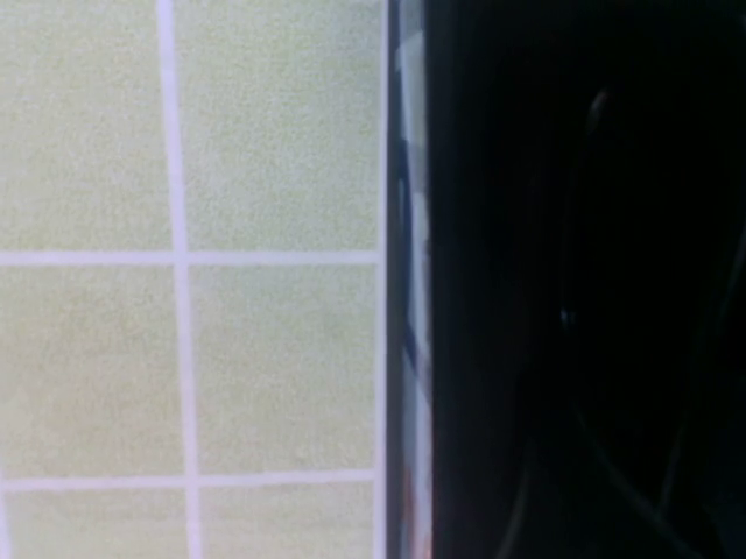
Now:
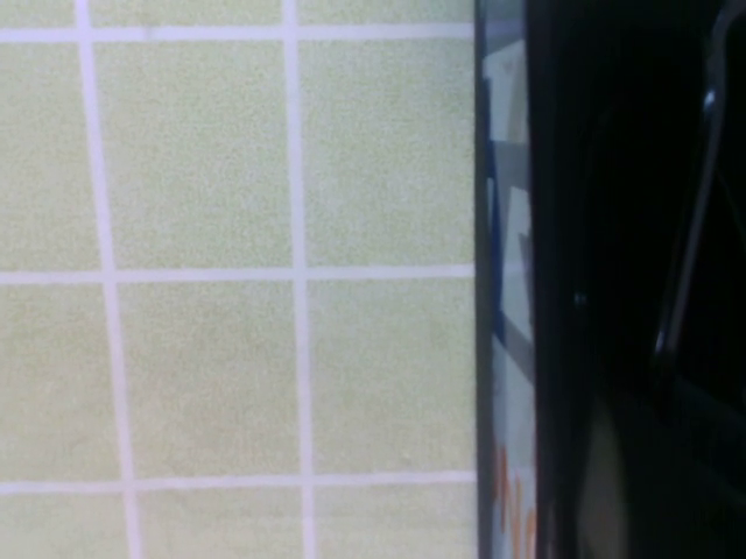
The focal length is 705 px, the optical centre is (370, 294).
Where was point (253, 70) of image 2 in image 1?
[122, 30]
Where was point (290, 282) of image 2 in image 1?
[170, 267]
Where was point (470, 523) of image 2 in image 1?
[368, 524]
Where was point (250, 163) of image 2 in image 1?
[120, 134]
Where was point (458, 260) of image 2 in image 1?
[354, 245]
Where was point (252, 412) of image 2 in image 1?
[130, 408]
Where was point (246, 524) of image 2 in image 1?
[126, 528]
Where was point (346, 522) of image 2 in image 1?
[236, 525]
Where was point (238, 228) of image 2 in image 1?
[109, 206]
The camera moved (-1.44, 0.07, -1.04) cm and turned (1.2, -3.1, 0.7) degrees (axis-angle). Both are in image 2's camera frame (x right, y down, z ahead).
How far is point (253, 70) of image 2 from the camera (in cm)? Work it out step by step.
Match in image 1: (122, 30)
Lens distortion: small
With the camera's turn undone = (122, 30) rotated by (-1.2, 3.1, -0.7) degrees = (163, 54)
Shift in x = 163 - 253 = -90 px
Pixels from centre = 163 - 370 = -207 px
Depth = (focal length * move right - pixels from centre * move ahead) / shift = (705 * (-1.44) - (-207) * (-1.04)) / (-90) = (-1015.2 - 215.28) / (-90) = -1230.48 / (-90) = 13.7 cm
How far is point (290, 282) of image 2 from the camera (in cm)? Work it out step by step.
Match in image 1: (170, 267)
Lens distortion: small
With the camera's turn undone = (170, 267) rotated by (-1.2, 3.1, -0.7) degrees = (211, 284)
Shift in x = 211 - 290 = -79 px
Pixels from centre = 211 - 370 = -159 px
Depth = (focal length * move right - pixels from centre * move ahead) / shift = (705 * (-1.44) - (-159) * (-1.04)) / (-79) = (-1015.2 - 165.36) / (-79) = -1180.56 / (-79) = 14.9 cm
